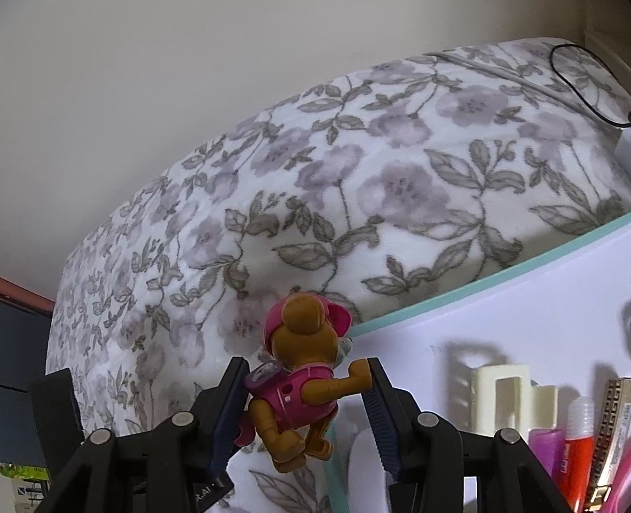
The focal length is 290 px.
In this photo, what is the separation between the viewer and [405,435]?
0.226 ft

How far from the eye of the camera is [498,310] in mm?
153

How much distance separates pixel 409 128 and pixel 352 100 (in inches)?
3.49

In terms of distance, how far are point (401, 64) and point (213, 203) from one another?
0.290m

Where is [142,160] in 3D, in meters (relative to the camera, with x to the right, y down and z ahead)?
(-0.312, -0.186, 0.443)

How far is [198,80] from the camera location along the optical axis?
33.5 centimetres

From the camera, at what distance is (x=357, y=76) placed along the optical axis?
310mm

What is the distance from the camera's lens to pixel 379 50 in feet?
1.008

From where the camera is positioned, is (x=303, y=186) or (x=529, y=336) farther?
(x=303, y=186)

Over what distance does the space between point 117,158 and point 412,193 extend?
0.513m

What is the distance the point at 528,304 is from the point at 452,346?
0.192 ft

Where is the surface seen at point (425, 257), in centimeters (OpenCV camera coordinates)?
(7.6, -0.1, 19.1)

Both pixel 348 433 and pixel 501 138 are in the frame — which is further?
pixel 501 138

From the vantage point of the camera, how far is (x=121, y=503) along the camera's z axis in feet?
0.132

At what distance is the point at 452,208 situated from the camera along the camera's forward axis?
0.639 ft

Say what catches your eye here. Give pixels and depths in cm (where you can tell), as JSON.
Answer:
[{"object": "teal-rimmed white tray", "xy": [519, 309], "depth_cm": 14.7}, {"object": "gold harmonica", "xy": [611, 432]}, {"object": "cream hair clip", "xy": [503, 390], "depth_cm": 11.5}, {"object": "black cable", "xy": [592, 109]}, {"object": "red tube", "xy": [579, 446]}]

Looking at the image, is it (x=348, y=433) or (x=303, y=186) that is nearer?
(x=348, y=433)

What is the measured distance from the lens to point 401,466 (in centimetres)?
6.0
